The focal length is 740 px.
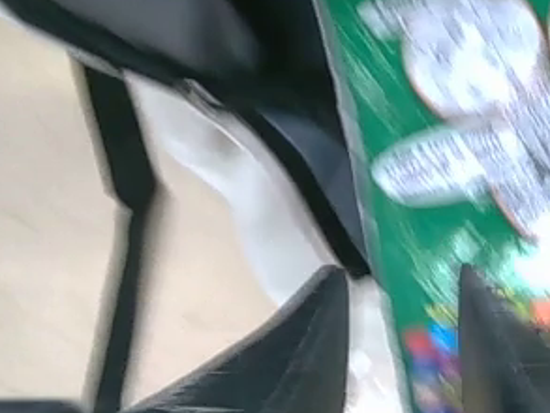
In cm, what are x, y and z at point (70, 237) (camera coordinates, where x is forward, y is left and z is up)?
(42.8, 10.9, -1.7)

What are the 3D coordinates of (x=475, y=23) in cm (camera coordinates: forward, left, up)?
(22.5, -6.3, 5.8)

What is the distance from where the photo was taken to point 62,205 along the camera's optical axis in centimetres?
43.3

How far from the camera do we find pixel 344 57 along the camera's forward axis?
240 mm

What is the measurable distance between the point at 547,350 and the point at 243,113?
6.58 inches

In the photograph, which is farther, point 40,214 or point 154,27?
point 40,214

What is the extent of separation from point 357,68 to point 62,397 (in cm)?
26.9

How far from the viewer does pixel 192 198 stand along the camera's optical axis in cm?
38.7

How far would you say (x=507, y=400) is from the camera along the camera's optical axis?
78 millimetres

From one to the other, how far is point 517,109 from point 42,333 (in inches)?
12.14

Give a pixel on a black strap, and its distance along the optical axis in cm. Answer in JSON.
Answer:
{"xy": [122, 164], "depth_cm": 41.3}

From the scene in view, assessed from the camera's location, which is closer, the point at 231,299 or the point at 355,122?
the point at 355,122

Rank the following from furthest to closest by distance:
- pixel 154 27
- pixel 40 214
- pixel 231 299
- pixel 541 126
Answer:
1. pixel 40 214
2. pixel 231 299
3. pixel 154 27
4. pixel 541 126

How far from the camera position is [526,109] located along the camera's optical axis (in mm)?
214

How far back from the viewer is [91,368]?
16.11 inches

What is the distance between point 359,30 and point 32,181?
0.267 m

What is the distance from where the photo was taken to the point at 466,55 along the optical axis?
0.737 feet

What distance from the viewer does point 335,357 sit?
0.364ft
